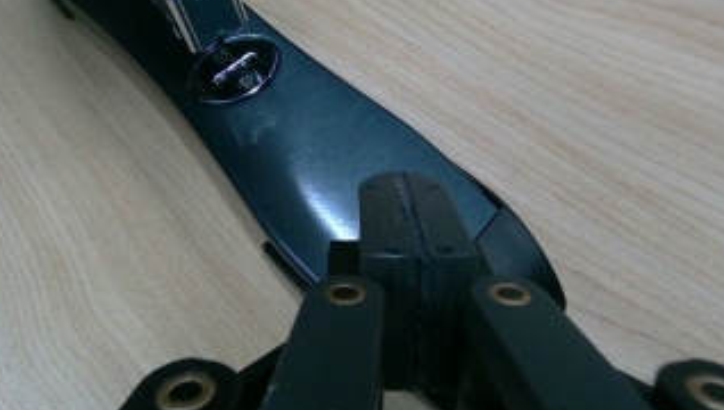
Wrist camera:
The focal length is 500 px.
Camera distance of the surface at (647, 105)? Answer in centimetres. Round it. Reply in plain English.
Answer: Along the camera's viewing axis, the surface at (647, 105) is 15cm out.
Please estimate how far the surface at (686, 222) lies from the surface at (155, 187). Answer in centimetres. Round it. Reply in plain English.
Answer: distance from the surface at (686, 222) to the surface at (155, 187) is roughly 15cm
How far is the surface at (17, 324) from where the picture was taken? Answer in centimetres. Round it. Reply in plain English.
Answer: The depth of the surface at (17, 324) is 13cm.
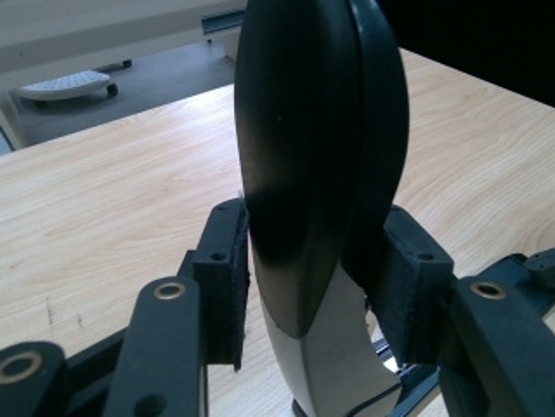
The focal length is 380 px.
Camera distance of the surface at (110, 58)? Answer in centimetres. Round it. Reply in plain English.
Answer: Along the camera's viewing axis, the surface at (110, 58) is 142cm out.
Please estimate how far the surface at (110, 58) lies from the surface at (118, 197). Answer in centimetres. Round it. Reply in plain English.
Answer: distance from the surface at (110, 58) to the surface at (118, 197) is roughly 125cm
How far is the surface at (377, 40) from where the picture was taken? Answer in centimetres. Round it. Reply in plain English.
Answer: The depth of the surface at (377, 40) is 7cm.
